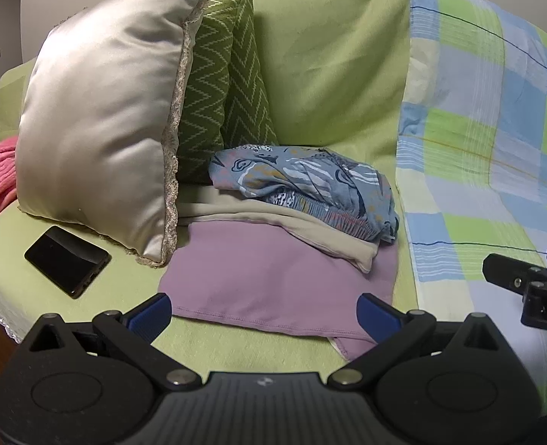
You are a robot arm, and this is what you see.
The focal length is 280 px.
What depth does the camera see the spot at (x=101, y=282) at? 266 millimeters
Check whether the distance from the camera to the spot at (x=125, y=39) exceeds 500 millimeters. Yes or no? no
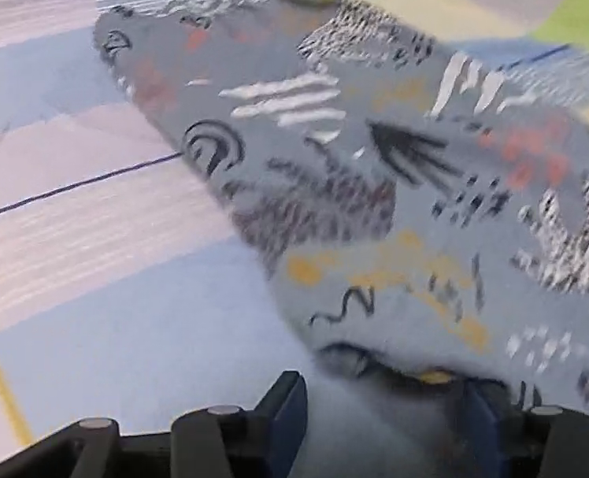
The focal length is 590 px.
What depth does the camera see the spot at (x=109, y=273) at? 212 millimeters
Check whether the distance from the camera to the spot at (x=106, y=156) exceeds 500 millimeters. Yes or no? no
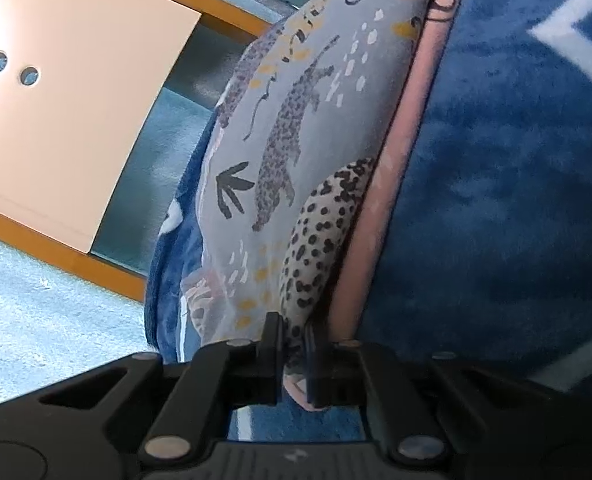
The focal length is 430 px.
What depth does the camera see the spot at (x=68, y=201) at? 372 millimeters
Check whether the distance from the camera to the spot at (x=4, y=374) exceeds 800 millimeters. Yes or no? no
